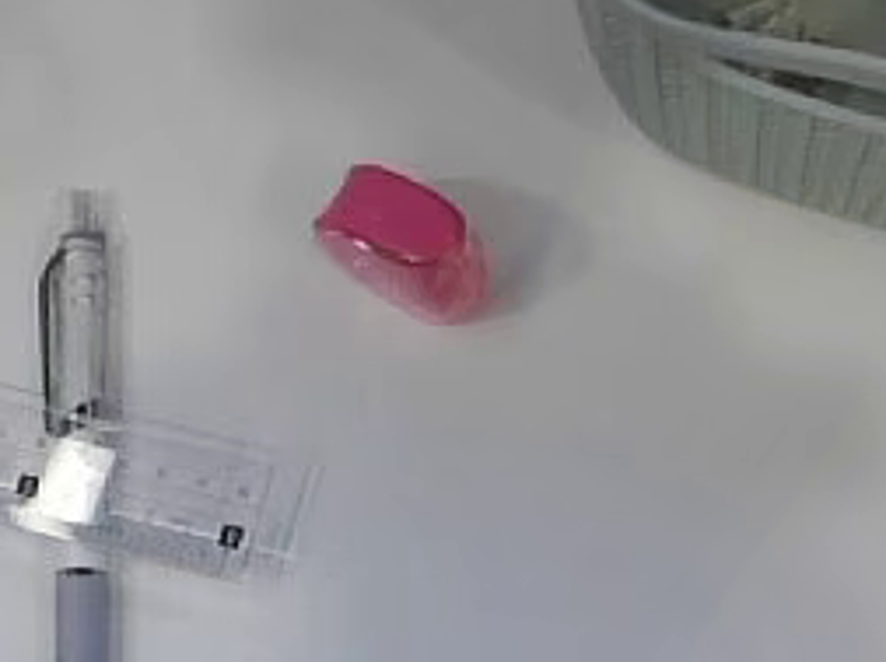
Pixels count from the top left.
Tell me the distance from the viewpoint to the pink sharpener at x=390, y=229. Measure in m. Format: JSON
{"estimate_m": 0.377}
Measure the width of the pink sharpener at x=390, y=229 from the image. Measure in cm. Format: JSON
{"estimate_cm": 4.2}
